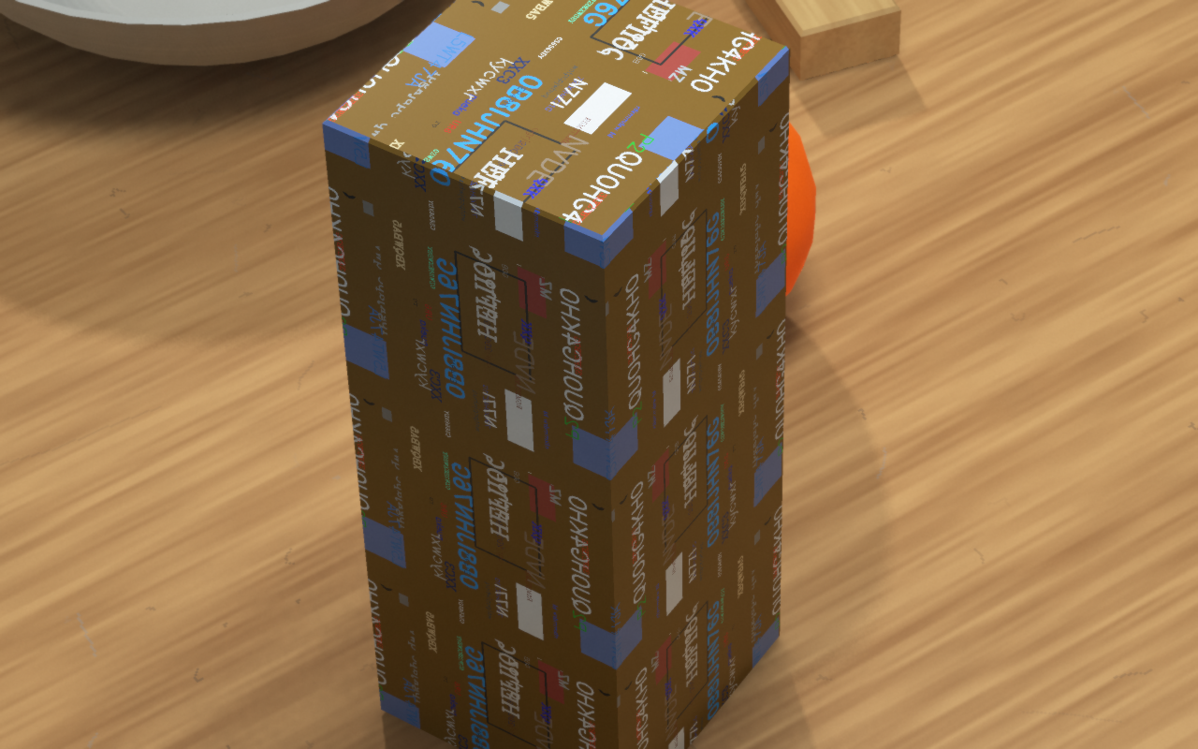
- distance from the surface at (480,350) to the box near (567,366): 2 cm
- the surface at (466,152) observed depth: 71 cm
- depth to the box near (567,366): 73 cm
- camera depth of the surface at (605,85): 73 cm
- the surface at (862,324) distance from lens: 94 cm
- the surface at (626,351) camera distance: 72 cm
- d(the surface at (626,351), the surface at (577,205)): 4 cm
